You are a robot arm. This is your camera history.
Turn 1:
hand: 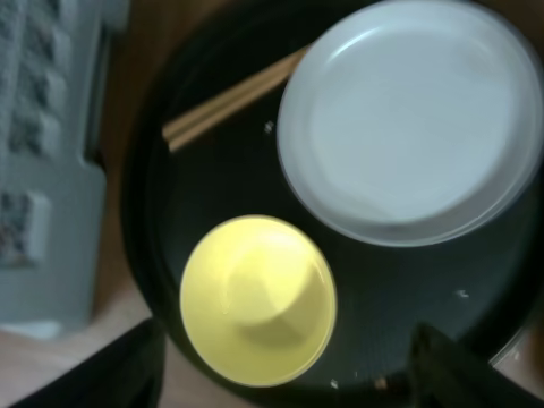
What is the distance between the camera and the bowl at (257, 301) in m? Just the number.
0.31

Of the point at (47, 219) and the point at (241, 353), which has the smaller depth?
point at (241, 353)

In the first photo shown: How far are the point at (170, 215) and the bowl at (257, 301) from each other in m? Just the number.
0.12

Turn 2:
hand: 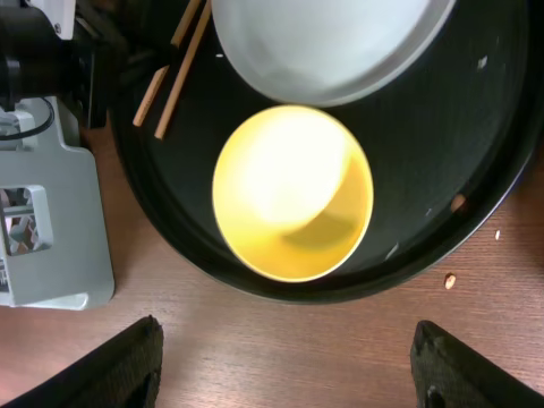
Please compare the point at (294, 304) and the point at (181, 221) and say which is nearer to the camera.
point at (294, 304)

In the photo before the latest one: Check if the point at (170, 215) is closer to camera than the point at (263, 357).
No

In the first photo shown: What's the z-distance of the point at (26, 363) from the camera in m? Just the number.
0.41

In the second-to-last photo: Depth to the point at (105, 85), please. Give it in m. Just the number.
0.41

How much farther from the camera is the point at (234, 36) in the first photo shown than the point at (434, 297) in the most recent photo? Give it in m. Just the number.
0.09

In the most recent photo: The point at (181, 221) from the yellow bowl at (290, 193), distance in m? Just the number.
0.13

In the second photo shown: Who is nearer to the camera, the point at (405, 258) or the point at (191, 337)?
point at (405, 258)

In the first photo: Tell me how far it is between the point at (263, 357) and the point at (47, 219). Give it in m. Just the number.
0.23

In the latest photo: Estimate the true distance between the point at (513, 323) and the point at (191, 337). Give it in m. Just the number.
0.29

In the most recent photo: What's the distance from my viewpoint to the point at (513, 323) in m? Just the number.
0.24

